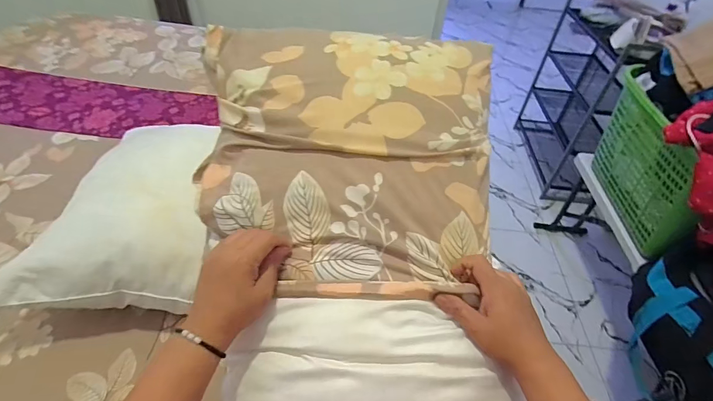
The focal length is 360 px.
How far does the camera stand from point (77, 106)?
38.19 inches

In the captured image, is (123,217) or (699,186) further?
(699,186)

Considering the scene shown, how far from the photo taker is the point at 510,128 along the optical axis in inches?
80.04

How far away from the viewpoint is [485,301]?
38.6 centimetres

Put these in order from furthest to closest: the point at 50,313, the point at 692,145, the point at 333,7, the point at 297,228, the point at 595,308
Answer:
the point at 333,7 → the point at 595,308 → the point at 692,145 → the point at 50,313 → the point at 297,228

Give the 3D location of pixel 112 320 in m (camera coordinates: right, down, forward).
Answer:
(-0.386, 0.189, 0.575)

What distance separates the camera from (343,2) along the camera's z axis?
1.736 m

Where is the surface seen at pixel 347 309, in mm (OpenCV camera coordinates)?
(-9, 114, 381)

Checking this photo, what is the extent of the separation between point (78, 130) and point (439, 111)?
91.9 centimetres

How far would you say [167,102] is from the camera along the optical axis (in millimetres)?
1027

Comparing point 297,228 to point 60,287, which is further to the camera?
point 60,287

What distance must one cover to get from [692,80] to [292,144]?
3.144 feet

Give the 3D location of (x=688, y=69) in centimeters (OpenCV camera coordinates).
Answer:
(77.0, -30.5, 84.6)

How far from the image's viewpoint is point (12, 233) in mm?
684

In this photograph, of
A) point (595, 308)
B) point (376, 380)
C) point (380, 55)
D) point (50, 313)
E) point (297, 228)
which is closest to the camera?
point (376, 380)

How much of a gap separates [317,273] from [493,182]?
1.682 metres

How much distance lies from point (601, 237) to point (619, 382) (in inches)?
23.19

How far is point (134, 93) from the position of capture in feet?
3.406

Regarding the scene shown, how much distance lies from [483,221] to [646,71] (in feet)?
3.101

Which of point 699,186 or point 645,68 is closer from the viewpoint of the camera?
point 699,186

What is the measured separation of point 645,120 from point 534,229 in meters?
0.670

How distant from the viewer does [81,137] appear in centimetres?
89.5

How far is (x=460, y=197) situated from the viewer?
441 mm
